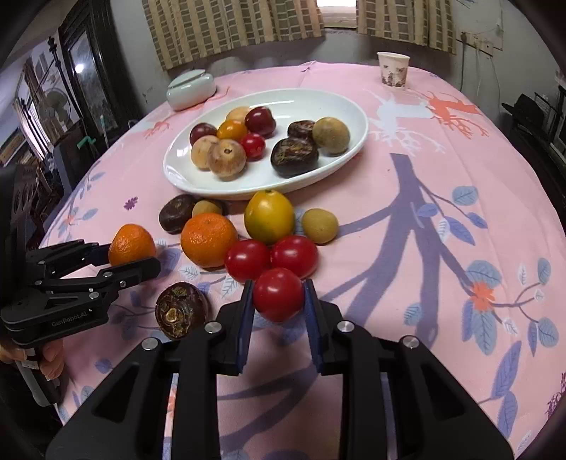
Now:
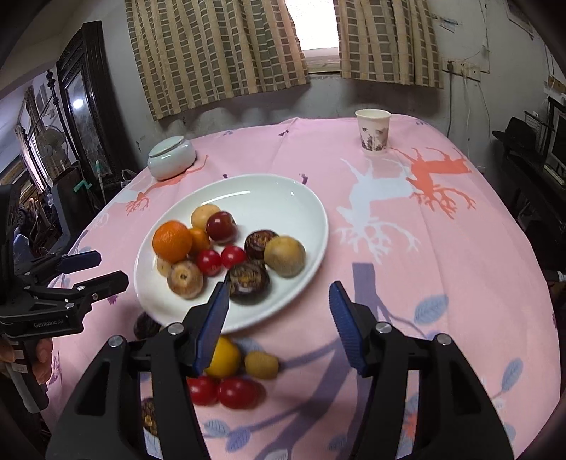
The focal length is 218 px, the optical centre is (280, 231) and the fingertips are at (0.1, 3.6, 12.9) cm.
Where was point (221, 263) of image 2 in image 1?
[265, 145]
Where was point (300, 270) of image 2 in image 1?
[345, 150]
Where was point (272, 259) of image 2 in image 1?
[322, 133]
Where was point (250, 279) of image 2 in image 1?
[301, 148]
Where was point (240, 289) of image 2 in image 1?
[291, 157]
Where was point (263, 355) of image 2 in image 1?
[321, 211]
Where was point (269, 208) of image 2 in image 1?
[303, 112]
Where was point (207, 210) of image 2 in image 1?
[243, 110]
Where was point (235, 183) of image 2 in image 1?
[265, 96]
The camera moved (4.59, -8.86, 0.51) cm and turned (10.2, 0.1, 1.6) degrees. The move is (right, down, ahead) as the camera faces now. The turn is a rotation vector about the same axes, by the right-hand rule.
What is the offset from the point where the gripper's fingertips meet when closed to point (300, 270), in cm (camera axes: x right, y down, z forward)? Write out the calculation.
Same point in image 1: (345, 150)
Lens distortion: too large to triangulate
Depth by eye ≈ 21.7 cm
Right of the camera = (x - centre x) * depth / focal length = (300 - 280) * 21.7 / 218 = 2.0 cm
Down from the camera = (y - centre y) * depth / focal length = (270 - 231) * 21.7 / 218 = 3.9 cm
Offset = (right, down, depth) - fingertips = (2.0, 3.9, 21.7) - (0.1, 3.6, 12.9) = (1.9, 0.3, 8.8) cm
Would closing now pinch that exact spot? no
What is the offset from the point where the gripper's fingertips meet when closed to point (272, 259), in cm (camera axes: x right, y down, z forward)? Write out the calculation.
Same point in image 1: (322, 133)
Lens distortion: too large to triangulate
Depth by eye ≈ 20.8 cm
Right of the camera = (x - centre x) * depth / focal length = (272 - 280) * 20.8 / 218 = -0.8 cm
Down from the camera = (y - centre y) * depth / focal length = (259 - 231) * 20.8 / 218 = 2.7 cm
Offset = (right, down, depth) - fingertips = (-0.8, 2.7, 20.8) - (0.1, 3.6, 12.9) = (-0.9, -0.9, 7.9) cm
Would closing now pinch that exact spot? no
